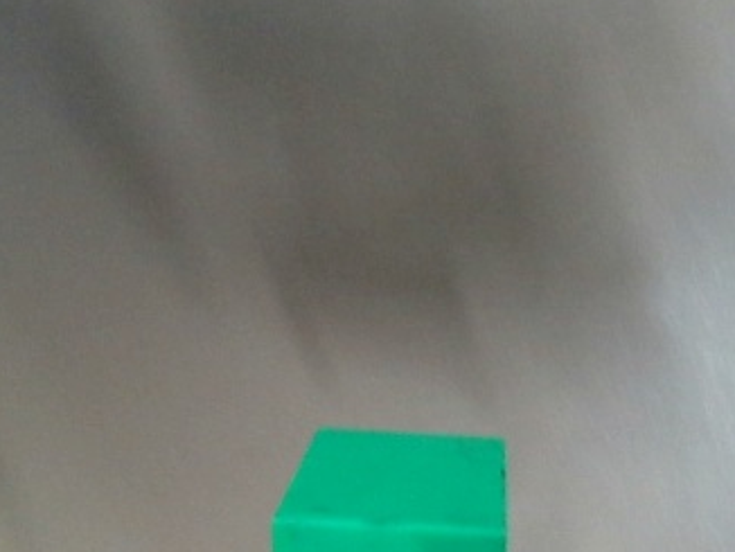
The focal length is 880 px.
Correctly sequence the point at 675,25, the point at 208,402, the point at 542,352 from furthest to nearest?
the point at 208,402 > the point at 542,352 > the point at 675,25

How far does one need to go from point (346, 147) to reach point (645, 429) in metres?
0.111

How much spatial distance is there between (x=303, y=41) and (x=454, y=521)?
0.151 metres

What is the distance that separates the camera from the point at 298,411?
0.253 metres

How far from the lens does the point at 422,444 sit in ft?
0.505

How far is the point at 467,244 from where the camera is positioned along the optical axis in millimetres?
234

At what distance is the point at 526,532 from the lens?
24.1 cm

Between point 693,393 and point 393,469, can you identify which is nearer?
point 393,469

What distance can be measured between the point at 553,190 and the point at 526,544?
9.9 cm

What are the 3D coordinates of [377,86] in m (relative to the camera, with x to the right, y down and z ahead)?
(0.003, -0.050, 0.234)

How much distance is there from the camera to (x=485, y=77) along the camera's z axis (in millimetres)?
226

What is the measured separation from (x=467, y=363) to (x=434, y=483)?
102 millimetres

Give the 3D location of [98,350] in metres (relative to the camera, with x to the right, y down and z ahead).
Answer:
(-0.079, 0.022, 0.267)

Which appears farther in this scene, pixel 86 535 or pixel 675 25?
pixel 86 535

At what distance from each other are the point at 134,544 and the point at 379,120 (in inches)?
5.91

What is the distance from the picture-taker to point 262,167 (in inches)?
9.67

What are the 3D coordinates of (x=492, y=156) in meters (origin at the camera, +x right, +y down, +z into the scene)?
(0.033, -0.031, 0.229)

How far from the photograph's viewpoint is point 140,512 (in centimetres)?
27.2

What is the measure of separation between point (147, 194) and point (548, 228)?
114 millimetres

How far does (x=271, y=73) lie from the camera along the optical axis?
0.791 ft

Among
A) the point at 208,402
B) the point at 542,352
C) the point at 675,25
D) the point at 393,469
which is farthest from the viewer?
the point at 208,402

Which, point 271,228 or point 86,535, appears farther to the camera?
point 86,535

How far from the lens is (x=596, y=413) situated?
0.758 feet
